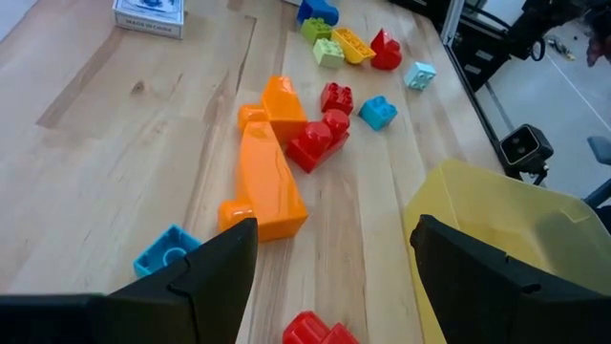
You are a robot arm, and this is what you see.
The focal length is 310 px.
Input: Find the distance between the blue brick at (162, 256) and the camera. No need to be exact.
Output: 18 cm
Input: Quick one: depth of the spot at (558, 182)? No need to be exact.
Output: 230 cm
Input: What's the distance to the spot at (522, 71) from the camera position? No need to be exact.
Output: 335 cm
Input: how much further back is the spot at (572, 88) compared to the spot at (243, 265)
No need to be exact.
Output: 335 cm
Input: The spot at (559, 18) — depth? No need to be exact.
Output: 69 cm
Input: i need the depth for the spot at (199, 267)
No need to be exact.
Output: 7 cm
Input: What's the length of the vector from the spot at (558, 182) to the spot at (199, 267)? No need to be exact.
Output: 293 cm
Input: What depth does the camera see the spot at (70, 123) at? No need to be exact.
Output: 23 cm
